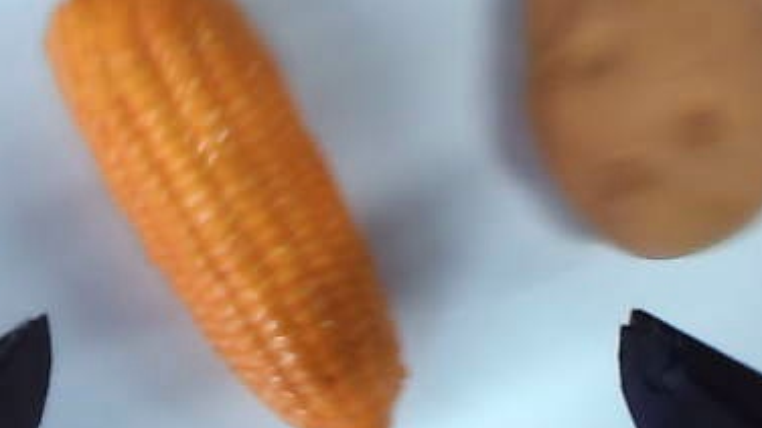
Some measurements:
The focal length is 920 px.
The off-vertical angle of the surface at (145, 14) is 78 degrees.
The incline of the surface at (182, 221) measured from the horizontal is 31 degrees.
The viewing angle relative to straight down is 8 degrees.
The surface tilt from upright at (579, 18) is 37 degrees.
